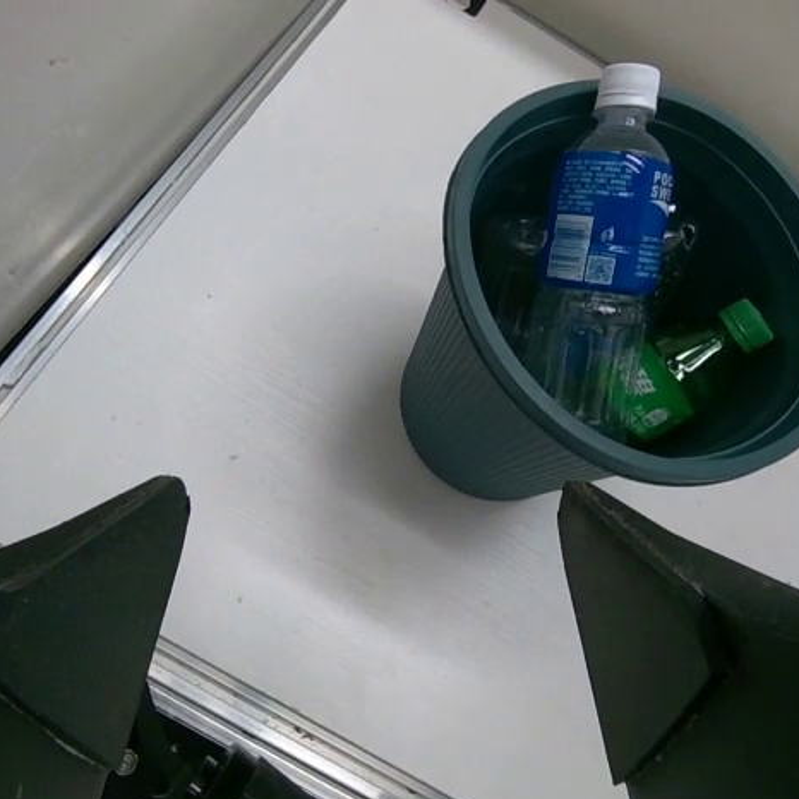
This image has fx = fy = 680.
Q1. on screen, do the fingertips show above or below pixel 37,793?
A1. The fingertips appear above pixel 37,793 in the picture.

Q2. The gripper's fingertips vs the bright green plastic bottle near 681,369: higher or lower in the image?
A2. In the image, the gripper's fingertips appear lower than the bright green plastic bottle near 681,369.

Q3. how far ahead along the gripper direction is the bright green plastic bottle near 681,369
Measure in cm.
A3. The bright green plastic bottle near 681,369 is 19.7 cm ahead.

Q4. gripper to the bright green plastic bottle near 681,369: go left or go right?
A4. Right!

